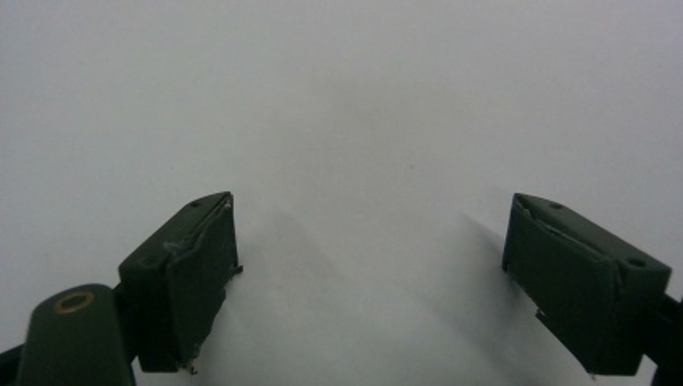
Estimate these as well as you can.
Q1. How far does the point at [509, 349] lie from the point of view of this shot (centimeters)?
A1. The point at [509, 349] sits about 10.0 cm away.

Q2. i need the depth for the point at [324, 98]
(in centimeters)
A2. 14.0 cm from the camera.

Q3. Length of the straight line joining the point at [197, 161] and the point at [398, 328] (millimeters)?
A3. They're about 88 mm apart.

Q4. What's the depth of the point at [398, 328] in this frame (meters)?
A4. About 0.102 m.

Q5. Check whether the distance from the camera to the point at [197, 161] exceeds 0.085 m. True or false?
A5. true

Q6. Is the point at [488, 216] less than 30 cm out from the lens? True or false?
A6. true

